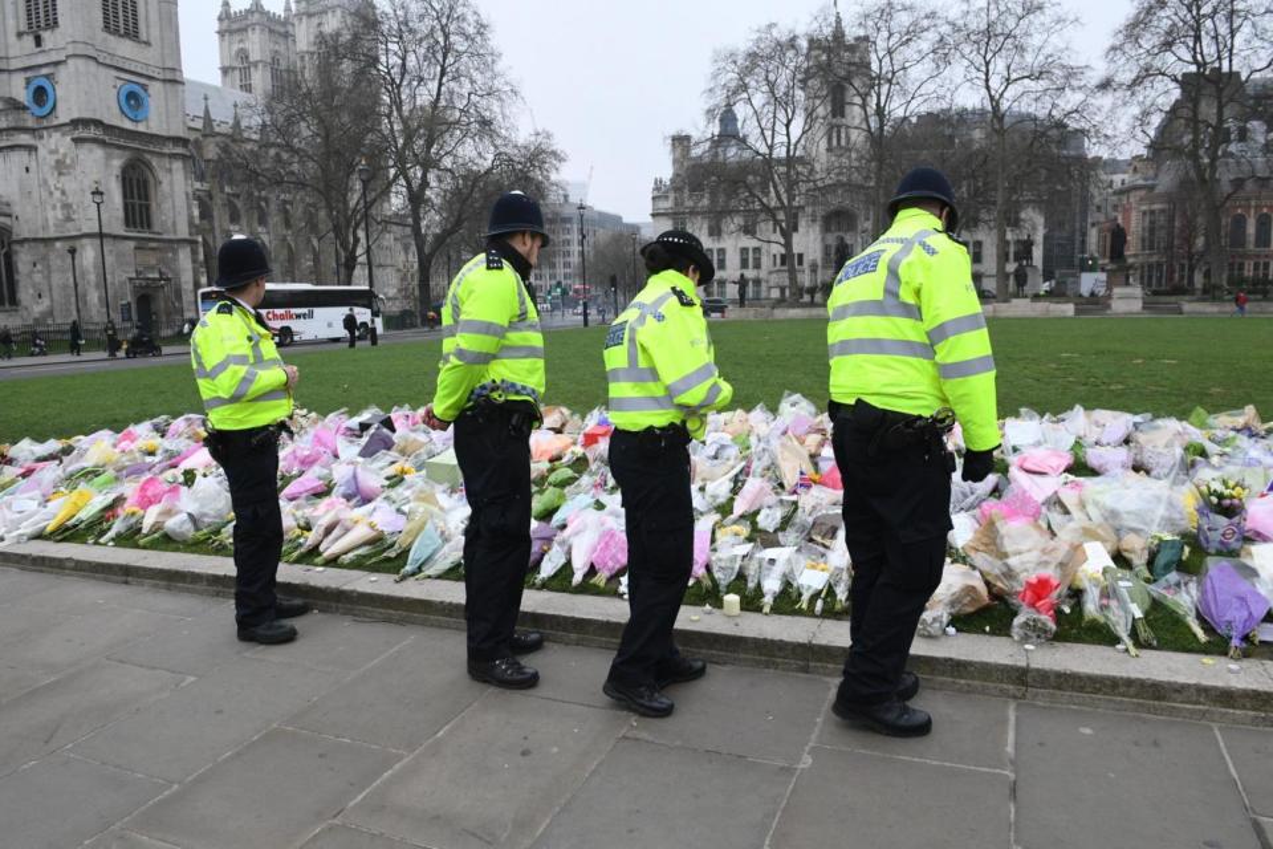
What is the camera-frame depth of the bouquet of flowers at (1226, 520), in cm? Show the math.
Edge pixels: (1223, 477), (1221, 555)
Real size across the view ≈ 39.5 cm
Apparent size = √((1223 - 1221)² + (555 - 477)²) = 78 px
Focal length ≈ 900 px
Distance from the camera = focal length × real size / apparent size = 900 × 39.5 / 78 = 455.8 cm
